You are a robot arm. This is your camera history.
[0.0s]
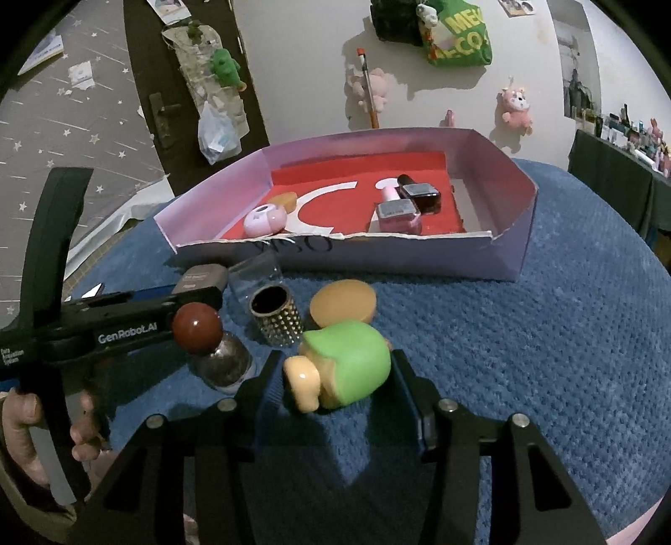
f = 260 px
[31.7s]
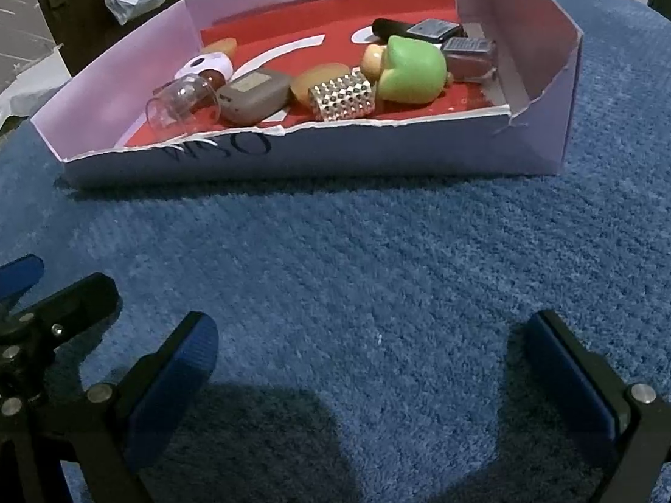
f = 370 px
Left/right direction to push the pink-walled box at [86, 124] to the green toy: right.
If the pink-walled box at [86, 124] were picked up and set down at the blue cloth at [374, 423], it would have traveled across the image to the right.
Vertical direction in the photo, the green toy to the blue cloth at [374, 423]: down.
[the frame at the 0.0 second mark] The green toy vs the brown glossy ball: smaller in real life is the brown glossy ball.
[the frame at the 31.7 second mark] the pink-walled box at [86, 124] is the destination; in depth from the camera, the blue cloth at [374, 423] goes farther
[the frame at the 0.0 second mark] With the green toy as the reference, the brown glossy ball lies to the left in the picture.
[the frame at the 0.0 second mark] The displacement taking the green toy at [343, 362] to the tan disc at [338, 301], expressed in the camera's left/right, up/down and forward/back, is 1 millimeter to the left, 22 millimeters up and 46 millimeters forward.
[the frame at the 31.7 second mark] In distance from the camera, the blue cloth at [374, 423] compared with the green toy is closer.
